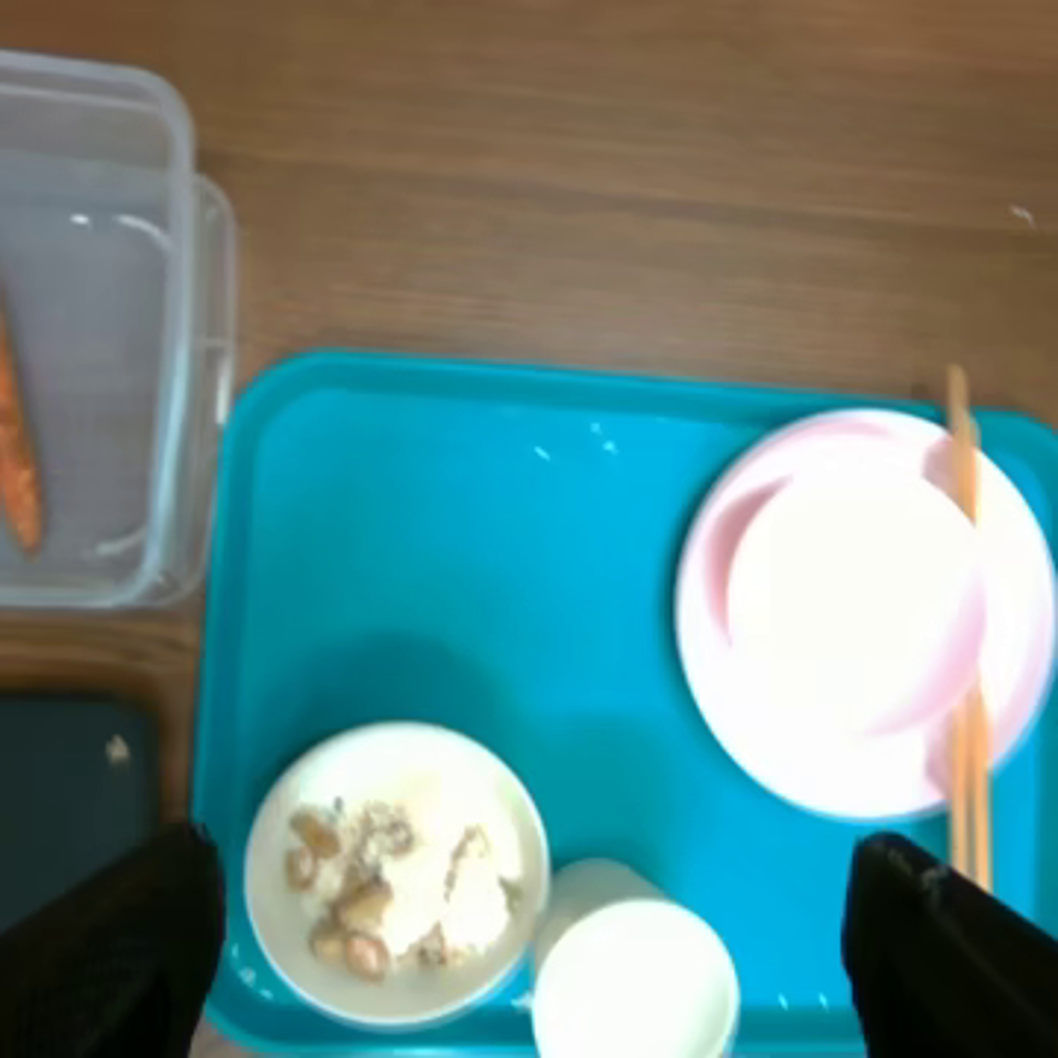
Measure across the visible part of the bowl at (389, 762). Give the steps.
Real span ≈ 12.2 cm
Edges: (245, 875), (548, 875)
Span in the image = 548 - 245 = 303 px
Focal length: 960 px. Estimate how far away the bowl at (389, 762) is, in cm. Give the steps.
Depth = focal length * real span / span in the image = 960 * 12.2 / 303 = 38.7 cm
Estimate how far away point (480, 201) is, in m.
0.442
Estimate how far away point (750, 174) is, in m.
0.461
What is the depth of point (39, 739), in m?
0.404
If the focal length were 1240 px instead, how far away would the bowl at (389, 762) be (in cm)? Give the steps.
Depth = focal length * real span / span in the image = 1240 * 12.2 / 303 = 49.9 cm
